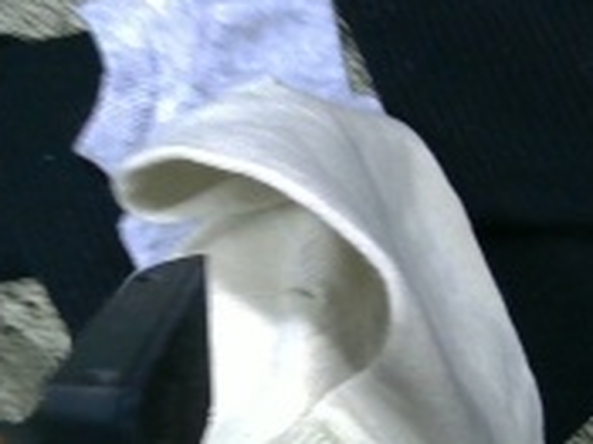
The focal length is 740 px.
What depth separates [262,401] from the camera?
0.154 m

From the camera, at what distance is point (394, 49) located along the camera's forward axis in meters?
0.203

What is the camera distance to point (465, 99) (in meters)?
0.195

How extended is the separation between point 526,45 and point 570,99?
0.76 inches

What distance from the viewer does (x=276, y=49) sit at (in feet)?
0.676

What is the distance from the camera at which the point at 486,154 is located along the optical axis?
18.9cm

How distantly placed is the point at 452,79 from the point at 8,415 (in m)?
0.154

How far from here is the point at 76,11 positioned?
9.14 inches

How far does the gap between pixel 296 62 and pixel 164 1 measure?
38mm

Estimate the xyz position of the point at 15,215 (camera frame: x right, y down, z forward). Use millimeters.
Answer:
(-77, -2, 208)

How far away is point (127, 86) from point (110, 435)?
0.142 m

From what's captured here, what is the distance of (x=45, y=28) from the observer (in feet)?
0.764

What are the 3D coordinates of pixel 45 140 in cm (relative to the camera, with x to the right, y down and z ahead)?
(-6.9, -2.2, 20.9)

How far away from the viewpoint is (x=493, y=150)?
0.189 metres

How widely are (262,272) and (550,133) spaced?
0.279 feet

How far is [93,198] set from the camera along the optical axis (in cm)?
20.2

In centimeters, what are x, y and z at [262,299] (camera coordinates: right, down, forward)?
(-0.7, 1.7, 16.0)
